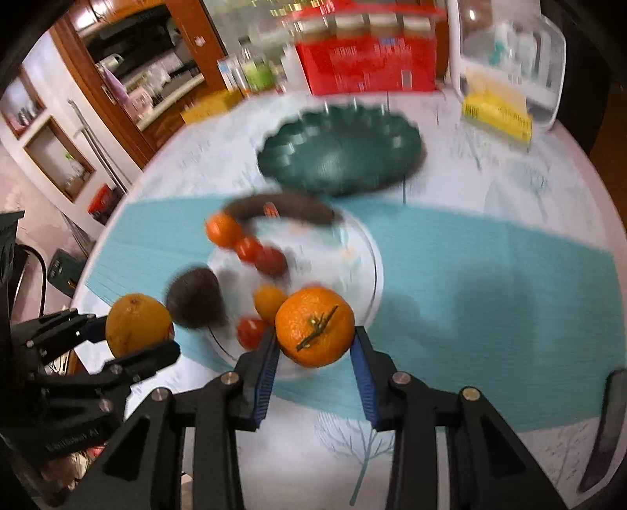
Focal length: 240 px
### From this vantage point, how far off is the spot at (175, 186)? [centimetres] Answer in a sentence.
From the viewpoint of this photo, the spot at (175, 186) is 39.9 centimetres away.

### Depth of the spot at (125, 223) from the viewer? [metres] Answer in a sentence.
Relative to the camera, the spot at (125, 223) sits at a depth of 0.401 metres.

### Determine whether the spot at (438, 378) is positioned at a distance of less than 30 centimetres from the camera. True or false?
true

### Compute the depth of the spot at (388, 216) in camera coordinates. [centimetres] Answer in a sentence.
The spot at (388, 216) is at a depth of 25.1 centimetres.

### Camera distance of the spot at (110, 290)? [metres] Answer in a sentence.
From the viewpoint of this photo, the spot at (110, 290) is 0.316 metres away.

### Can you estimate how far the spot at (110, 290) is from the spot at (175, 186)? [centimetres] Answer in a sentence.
The actual distance between the spot at (175, 186) and the spot at (110, 290) is close to 23.9 centimetres.

